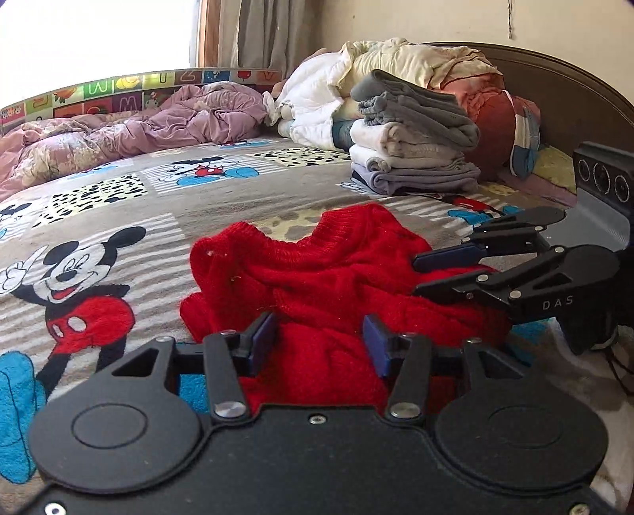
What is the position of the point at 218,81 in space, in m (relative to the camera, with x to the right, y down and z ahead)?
(-0.583, -1.012, 1.428)

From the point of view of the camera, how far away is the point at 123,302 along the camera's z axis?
0.215 meters

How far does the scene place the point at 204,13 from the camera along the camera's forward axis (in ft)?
3.999

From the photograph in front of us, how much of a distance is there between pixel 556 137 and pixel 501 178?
36.6 centimetres

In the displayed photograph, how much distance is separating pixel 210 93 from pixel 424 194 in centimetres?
126.8

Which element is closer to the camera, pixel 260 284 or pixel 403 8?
pixel 260 284

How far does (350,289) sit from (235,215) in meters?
0.266

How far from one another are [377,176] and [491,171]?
0.447 meters

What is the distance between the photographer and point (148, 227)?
0.347 metres

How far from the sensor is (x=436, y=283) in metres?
0.182

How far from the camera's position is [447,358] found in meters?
0.090

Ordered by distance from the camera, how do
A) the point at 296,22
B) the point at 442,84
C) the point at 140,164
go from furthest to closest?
the point at 296,22
the point at 140,164
the point at 442,84

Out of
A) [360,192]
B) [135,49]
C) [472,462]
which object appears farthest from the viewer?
[135,49]

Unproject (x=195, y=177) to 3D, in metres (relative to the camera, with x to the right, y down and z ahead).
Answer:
(-0.281, -0.178, 0.616)

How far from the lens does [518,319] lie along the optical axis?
13.7cm

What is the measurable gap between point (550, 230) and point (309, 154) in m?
0.784

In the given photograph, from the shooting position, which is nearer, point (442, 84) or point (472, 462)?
point (472, 462)

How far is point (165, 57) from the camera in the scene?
4.185ft

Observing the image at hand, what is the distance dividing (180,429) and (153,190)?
59.2cm

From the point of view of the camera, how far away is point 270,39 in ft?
4.843

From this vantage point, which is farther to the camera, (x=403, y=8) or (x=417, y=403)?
(x=403, y=8)

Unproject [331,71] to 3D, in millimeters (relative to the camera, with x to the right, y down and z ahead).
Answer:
(44, -649, 898)

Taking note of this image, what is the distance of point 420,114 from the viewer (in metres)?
0.491
